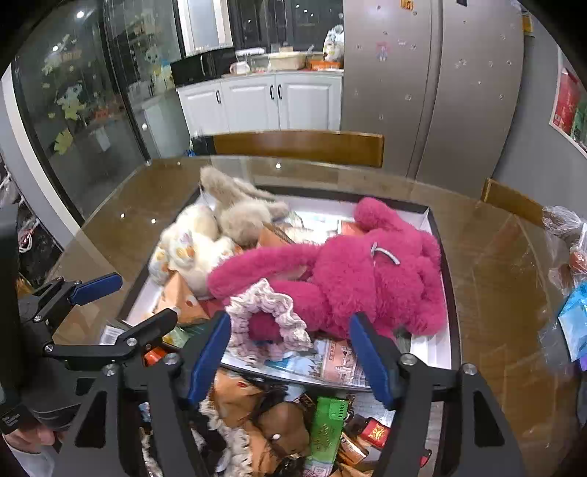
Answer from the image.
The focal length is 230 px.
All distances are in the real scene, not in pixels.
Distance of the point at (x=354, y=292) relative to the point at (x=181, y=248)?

~145 mm

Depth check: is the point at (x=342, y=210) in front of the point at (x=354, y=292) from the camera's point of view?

no

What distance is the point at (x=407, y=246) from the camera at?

~164 mm

